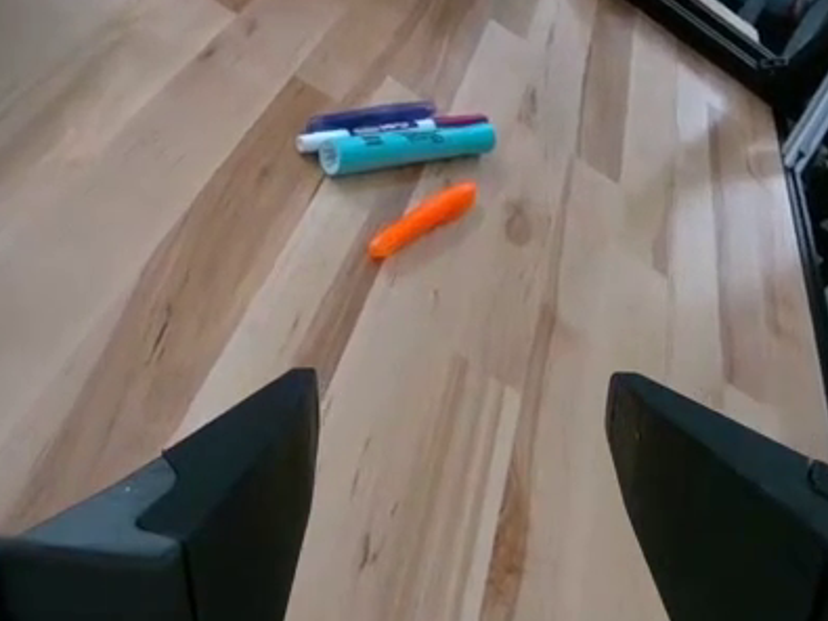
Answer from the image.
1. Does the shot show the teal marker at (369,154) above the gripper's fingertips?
yes
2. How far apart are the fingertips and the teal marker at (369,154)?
10.2 in
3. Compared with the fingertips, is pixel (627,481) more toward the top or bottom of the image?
bottom
